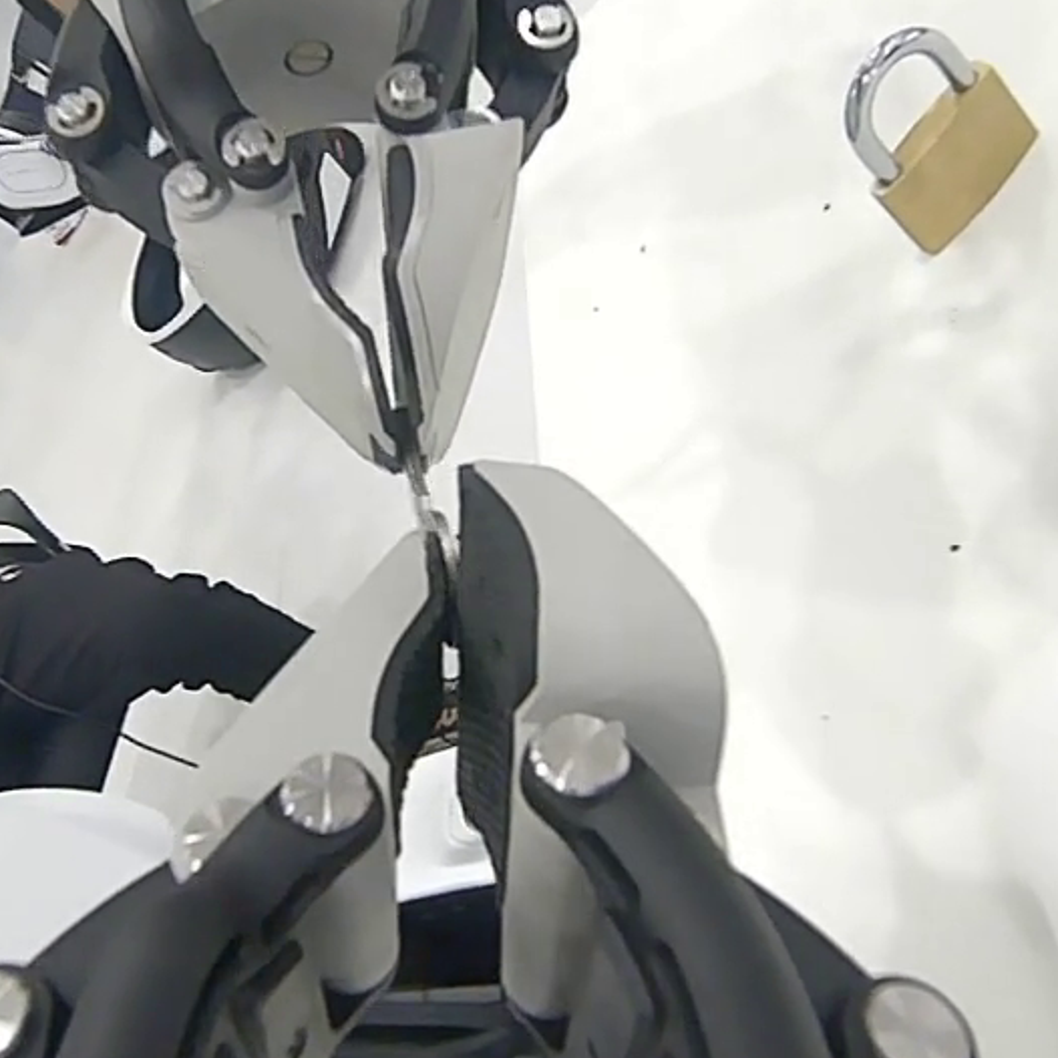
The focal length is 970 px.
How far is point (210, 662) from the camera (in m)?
1.188
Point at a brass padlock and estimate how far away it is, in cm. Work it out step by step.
Location: (948, 167)
Edges: (875, 184), (993, 66)
Size in the image = √((993 - 875)² + (184 - 66)²) = 167 px
True size ≈ 4.3 cm
Depth = focal length · true size / size in the image = 970 · 4.3 / 167 = 25.0 cm
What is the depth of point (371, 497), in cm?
187.2
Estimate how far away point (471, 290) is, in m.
0.137
